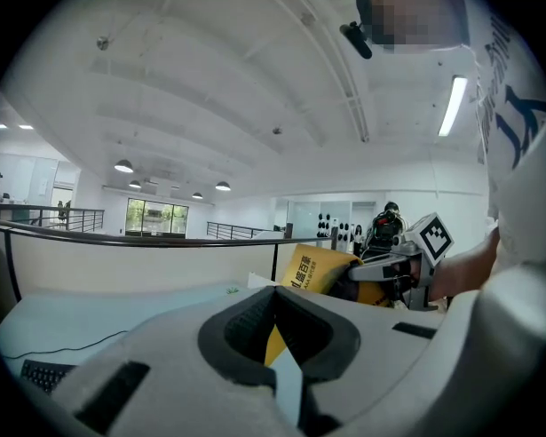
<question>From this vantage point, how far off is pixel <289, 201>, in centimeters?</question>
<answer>About 611.7 centimeters</answer>
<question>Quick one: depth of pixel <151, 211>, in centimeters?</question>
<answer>About 506.3 centimeters</answer>
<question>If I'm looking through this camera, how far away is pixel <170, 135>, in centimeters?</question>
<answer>About 317.9 centimeters</answer>
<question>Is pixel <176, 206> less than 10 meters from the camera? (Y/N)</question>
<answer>Y</answer>
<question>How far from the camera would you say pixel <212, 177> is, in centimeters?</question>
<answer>About 620.8 centimeters</answer>
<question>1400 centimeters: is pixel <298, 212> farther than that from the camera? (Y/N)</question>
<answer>N</answer>
